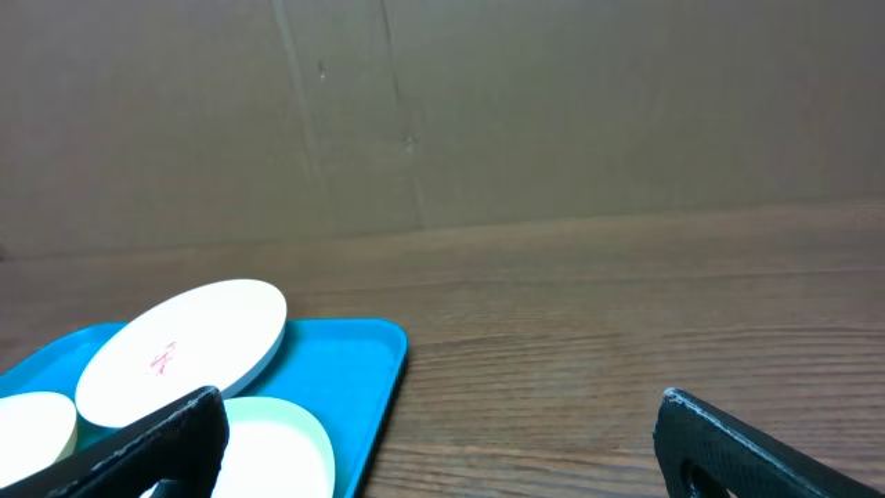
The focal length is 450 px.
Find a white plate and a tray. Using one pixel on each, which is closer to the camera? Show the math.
White plate: at (183, 350), depth ≈ 43.6 cm
Tray: at (368, 363), depth ≈ 39.0 cm
Depths: 39.0 < 43.6
Closer to the camera: tray
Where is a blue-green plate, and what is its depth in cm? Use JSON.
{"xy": [277, 443], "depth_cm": 31.9}
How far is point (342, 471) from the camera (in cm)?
29.5
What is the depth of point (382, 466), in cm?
29.7
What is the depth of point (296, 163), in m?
0.646
